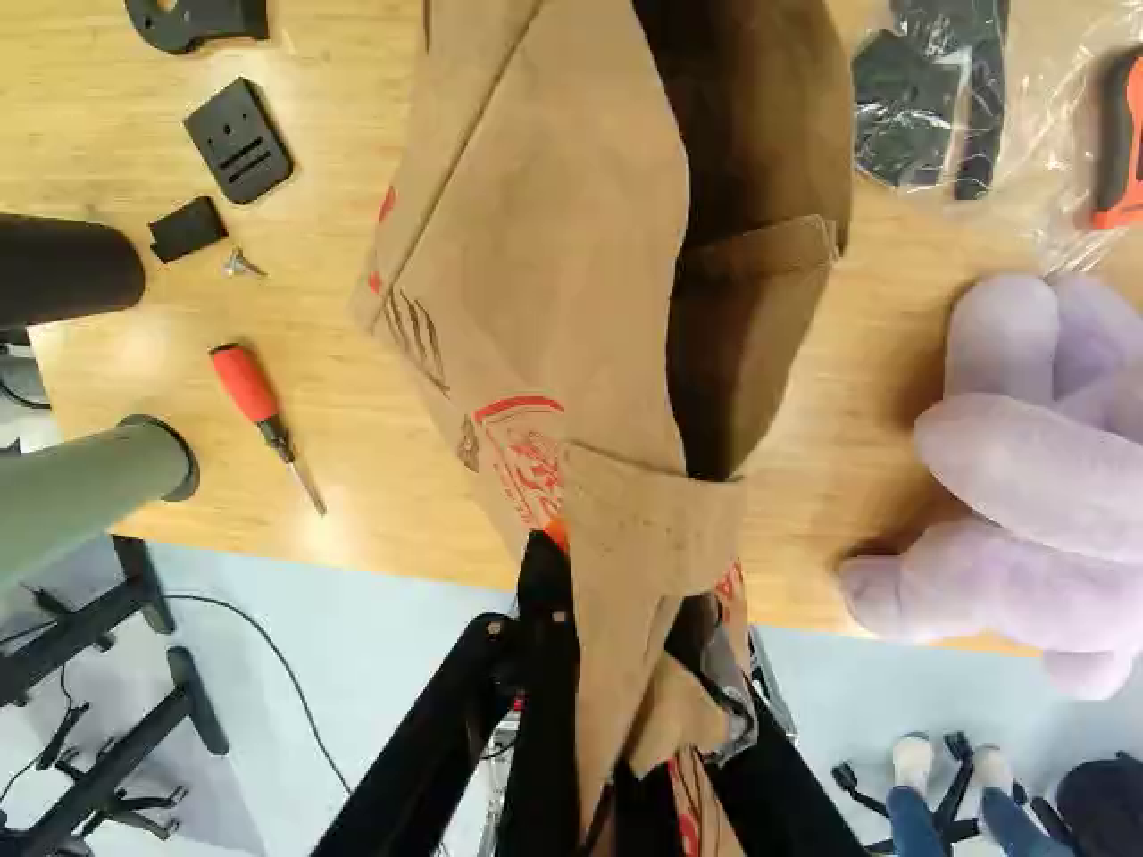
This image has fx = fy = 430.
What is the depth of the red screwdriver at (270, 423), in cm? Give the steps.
True size ≈ 17.1 cm
Endpoints: (224, 346), (324, 513)
Size in the image = √((324 − 224)² + (513 − 346)²) = 195 px
Distance = focal length × true size / size in the image = 430 × 17.1 / 195 = 37.7 cm
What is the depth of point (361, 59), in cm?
28.2
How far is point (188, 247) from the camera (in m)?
0.331
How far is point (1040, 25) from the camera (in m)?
0.238
